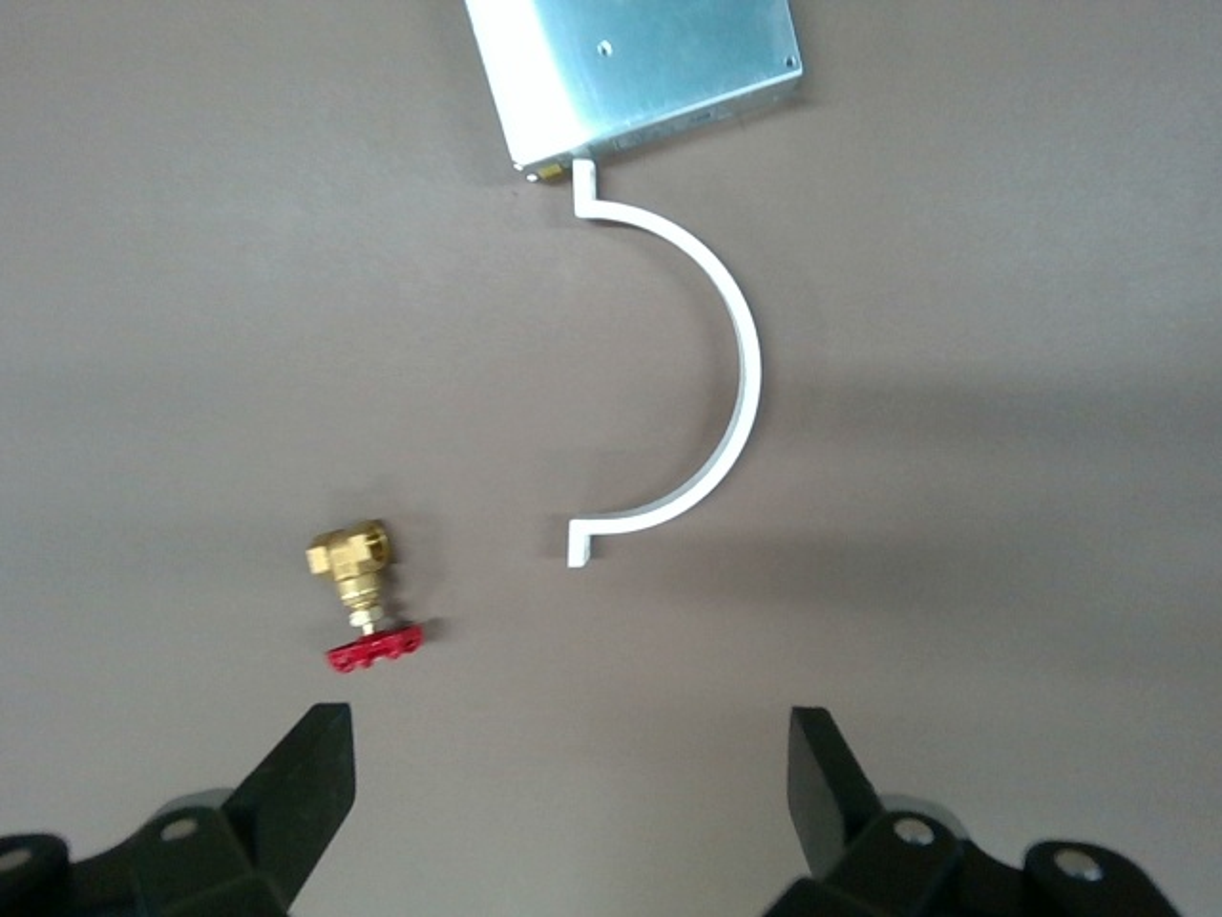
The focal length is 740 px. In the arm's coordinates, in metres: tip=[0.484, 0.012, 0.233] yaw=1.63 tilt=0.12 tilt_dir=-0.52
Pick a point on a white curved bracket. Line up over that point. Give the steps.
White curved bracket: pixel (608, 524)
Spot straight below the gripper: (625, 504)
Offset right in the picture ≈ -0.008 m
Offset up in the picture ≈ -0.007 m
Picture right, in the arm's axes = (cos(yaw), sin(yaw)) = (cos(1.63), sin(1.63)) = (-0.059, 0.998)
Picture up, in the arm's axes = (-sin(yaw), cos(yaw)) = (-0.998, -0.059)
Move = offset right × picture right + offset up × picture up = -0.008 × (-0.059, 0.998) + (-0.007) × (-0.998, -0.059) = (0.007, -0.008) m
New position = tip + move = (0.484, 0.012) + (0.007, -0.008) = (0.491, 0.004) m
Distance to move = √(0.007² + (-0.008)²) = 0.011 m
Lined up before the move (within 0.02 m)? 0.011 < 0.02, so yes
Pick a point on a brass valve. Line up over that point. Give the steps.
Brass valve: pixel (350, 554)
Spot straight below the gripper: (625, 504)
Offset right in the picture ≈ -0.146 m
Offset up in the picture ≈ -0.022 m
Picture right, in the arm's axes = (cos(yaw), sin(yaw)) = (cos(1.63), sin(1.63)) = (-0.059, 0.998)
Picture up, in the arm's axes = (-sin(yaw), cos(yaw)) = (-0.998, -0.059)
Move = offset right × picture right + offset up × picture up = -0.146 × (-0.059, 0.998) + (-0.022) × (-0.998, -0.059) = (0.031, -0.144) m
New position = tip + move = (0.484, 0.012) + (0.031, -0.144) = (0.515, -0.132) m
Distance to move = √(0.031² + (-0.144)²) = 0.147 m
Lined up before the move (within 0.02 m)? 0.147 ≥ 0.02, so no
